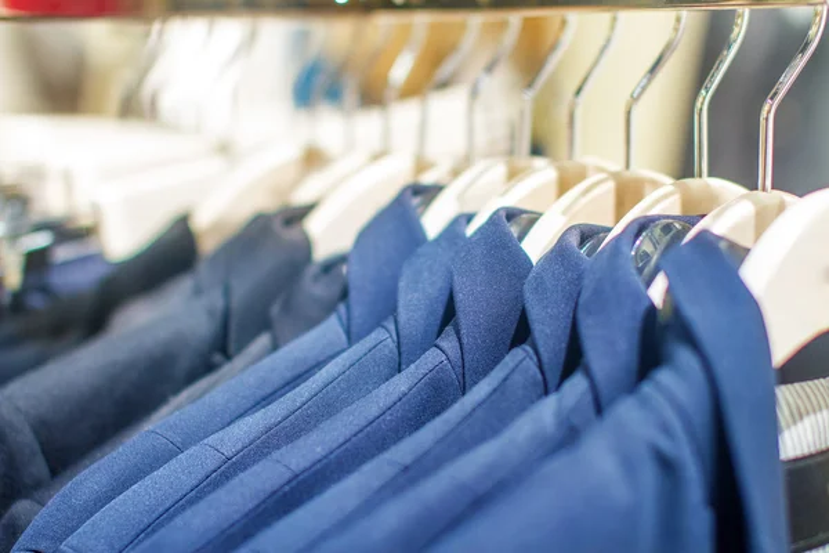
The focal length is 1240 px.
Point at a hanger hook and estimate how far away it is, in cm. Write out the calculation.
Pixel: (710, 91)
Endpoints: (694, 176), (739, 10)
Apparent size = sqrt((739 - 694)^2 + (176 - 10)^2) = 172 px
Actual size: about 9.5 cm
Distance = focal length * actual size / apparent size = 1240 * 9.5 / 172 = 68.5 cm
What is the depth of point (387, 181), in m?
0.851
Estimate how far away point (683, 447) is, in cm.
49.4
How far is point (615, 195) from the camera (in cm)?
70.2
